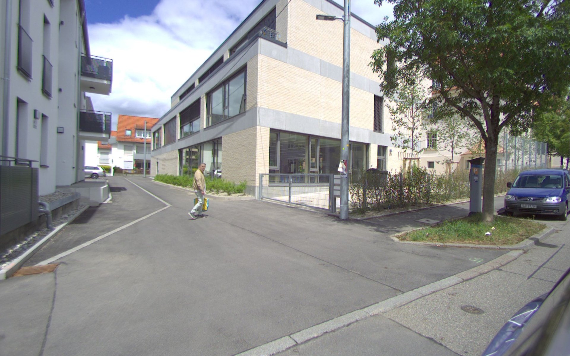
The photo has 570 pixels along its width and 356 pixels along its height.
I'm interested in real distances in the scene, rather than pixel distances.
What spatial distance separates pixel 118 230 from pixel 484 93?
9693 mm

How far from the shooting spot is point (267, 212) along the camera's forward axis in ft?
33.8

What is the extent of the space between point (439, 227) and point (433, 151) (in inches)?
1461

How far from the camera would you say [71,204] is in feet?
31.9

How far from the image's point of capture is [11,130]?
6.84 meters

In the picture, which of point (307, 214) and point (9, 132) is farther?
point (307, 214)

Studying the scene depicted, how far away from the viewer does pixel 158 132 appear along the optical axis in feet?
134

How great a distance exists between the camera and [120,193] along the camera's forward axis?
1684 cm

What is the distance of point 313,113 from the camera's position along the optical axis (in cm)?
1741

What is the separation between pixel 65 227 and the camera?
7.25 meters

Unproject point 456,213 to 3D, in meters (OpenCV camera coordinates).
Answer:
(6.21, 1.33, 10.41)

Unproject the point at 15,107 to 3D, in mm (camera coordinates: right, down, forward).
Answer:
(-6257, -1529, 6936)

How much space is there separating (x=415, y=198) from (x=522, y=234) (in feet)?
14.9

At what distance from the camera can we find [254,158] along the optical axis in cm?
1500

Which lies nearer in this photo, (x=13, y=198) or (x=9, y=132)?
(x=13, y=198)

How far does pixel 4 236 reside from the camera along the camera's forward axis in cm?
472

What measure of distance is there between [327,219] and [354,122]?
12628 millimetres

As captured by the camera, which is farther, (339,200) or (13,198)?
(339,200)

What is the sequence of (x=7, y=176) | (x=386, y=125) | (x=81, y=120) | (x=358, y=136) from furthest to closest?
(x=386, y=125) > (x=358, y=136) > (x=81, y=120) > (x=7, y=176)

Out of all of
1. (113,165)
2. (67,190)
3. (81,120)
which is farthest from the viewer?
(113,165)

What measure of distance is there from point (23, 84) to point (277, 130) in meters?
10.6

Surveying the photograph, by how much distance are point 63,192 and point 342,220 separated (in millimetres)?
9700

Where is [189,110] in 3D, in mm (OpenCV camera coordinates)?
(-8367, -5598, 26829)
